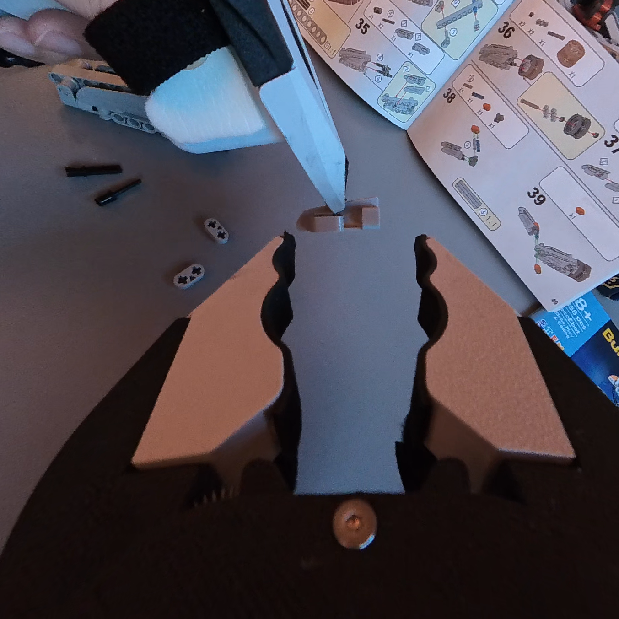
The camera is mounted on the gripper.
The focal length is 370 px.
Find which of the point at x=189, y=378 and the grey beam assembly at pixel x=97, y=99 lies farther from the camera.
The grey beam assembly at pixel x=97, y=99.

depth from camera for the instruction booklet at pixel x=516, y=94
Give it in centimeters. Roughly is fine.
Approximately 21 cm.

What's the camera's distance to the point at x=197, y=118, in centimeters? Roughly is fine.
Approximately 13 cm.

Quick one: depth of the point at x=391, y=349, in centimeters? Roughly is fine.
Approximately 21 cm.

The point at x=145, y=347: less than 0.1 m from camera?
No.

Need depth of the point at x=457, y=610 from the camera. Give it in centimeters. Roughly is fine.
Approximately 5 cm.

